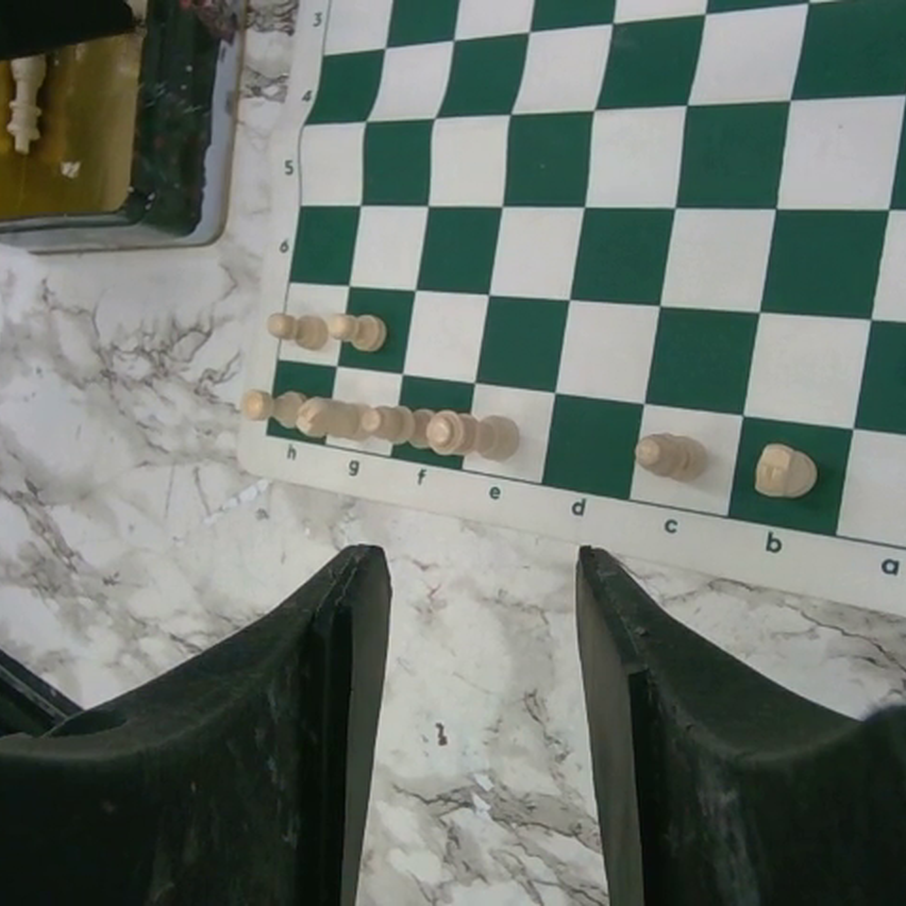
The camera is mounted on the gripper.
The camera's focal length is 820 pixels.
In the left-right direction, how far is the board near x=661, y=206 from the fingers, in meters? Right 0.064 meters
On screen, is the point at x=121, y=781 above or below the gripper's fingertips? Below
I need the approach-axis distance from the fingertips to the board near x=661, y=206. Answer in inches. Approx. 7.5 inches
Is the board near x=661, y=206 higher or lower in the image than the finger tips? Higher
